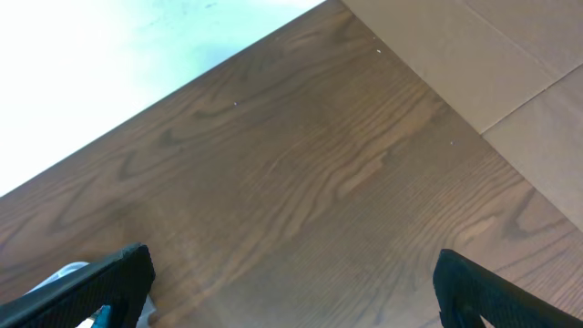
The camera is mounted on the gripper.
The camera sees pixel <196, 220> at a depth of 49.4 cm.
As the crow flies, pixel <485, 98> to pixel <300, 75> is 35.1 cm.
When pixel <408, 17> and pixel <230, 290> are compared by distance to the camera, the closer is pixel <230, 290>.
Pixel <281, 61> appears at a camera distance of 58.9 cm.
